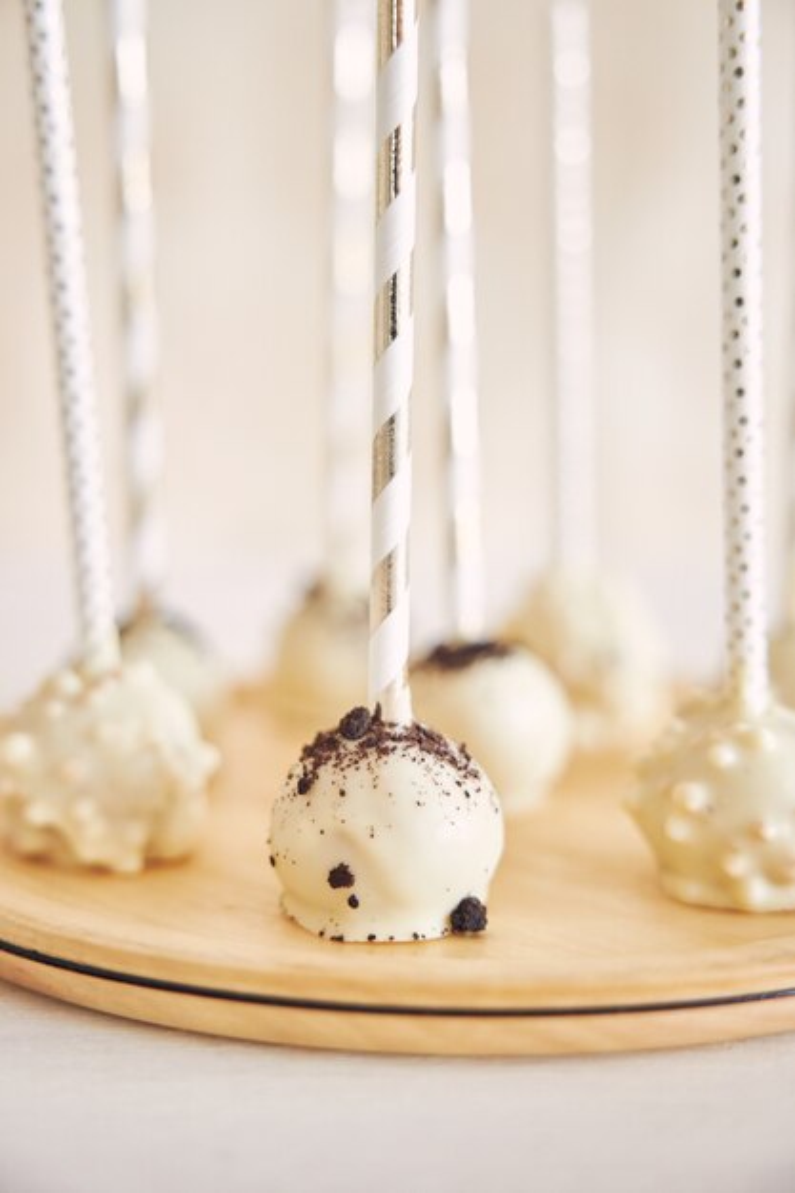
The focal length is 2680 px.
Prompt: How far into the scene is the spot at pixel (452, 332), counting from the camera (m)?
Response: Estimated at 0.548 meters.

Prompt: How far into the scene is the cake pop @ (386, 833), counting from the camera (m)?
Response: Estimated at 0.449 meters.

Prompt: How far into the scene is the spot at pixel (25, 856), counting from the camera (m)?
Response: Estimated at 0.498 meters.

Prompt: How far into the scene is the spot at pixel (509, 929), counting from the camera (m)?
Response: Estimated at 0.460 meters.

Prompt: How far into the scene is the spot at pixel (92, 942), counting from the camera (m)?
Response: Estimated at 0.445 meters.

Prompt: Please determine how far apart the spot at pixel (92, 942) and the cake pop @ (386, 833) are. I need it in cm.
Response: I'd say 5.2 centimeters.

